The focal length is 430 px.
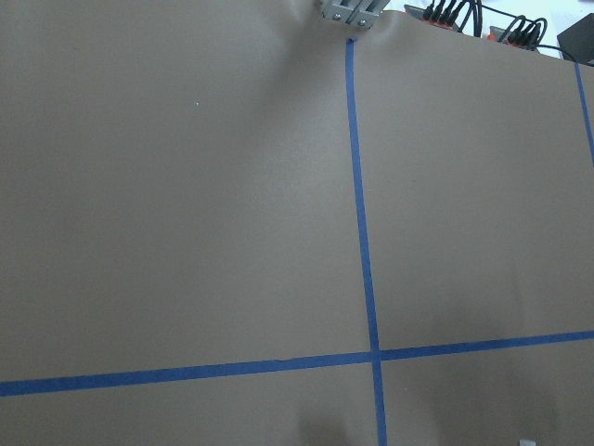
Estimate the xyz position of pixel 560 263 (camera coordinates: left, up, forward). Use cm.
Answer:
(-33.7, -4.9, 55.0)

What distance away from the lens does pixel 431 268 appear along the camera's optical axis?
47.5 cm

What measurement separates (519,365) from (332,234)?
0.269 meters

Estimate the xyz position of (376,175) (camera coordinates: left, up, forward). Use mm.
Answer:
(-87, 55, 474)

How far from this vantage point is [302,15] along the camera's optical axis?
48.2 cm

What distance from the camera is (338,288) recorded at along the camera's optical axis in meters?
0.428

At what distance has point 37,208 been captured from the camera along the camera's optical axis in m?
0.346

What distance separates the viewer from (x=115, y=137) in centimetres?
38.0

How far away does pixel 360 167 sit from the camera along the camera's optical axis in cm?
46.8

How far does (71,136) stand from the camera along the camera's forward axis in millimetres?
367

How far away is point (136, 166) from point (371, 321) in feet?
0.879

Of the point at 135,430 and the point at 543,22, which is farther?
the point at 543,22

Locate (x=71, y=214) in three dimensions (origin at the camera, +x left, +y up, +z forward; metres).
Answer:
(0.186, 0.009, 0.354)

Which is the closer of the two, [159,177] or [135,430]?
[135,430]

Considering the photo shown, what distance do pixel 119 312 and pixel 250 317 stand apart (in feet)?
0.362

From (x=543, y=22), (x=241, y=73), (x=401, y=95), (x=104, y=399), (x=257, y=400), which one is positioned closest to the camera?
(x=104, y=399)

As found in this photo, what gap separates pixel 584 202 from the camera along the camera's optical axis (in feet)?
1.947

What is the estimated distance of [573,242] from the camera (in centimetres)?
56.7

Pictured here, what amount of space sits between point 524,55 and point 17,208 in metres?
0.651

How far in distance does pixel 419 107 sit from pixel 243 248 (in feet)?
0.924

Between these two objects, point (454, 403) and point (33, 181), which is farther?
point (454, 403)

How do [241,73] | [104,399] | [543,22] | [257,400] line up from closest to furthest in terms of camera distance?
[104,399]
[257,400]
[241,73]
[543,22]

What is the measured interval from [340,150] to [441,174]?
0.437 feet
